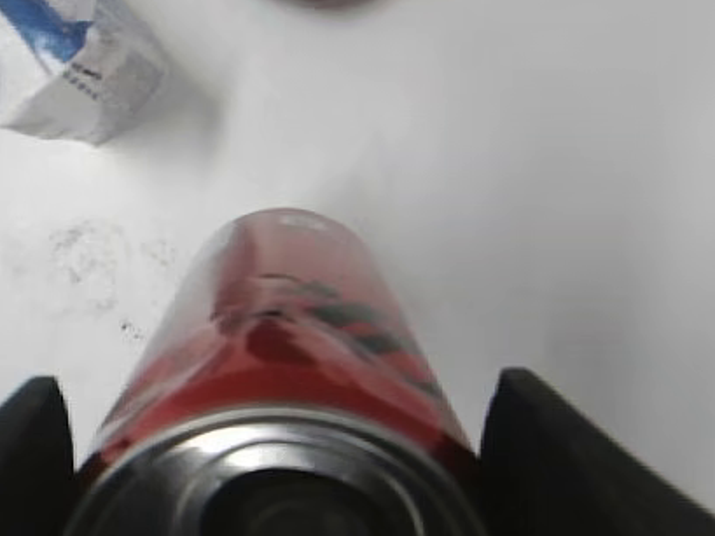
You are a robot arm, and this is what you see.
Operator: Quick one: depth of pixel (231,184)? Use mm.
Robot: About 314 millimeters from the camera.
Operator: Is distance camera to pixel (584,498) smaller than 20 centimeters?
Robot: yes
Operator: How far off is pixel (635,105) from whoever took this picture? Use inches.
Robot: 13 inches.
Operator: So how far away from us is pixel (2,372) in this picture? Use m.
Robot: 0.32 meters or so.
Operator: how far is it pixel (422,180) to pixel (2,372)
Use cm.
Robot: About 17 centimeters apart.
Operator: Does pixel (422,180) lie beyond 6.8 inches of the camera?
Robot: yes
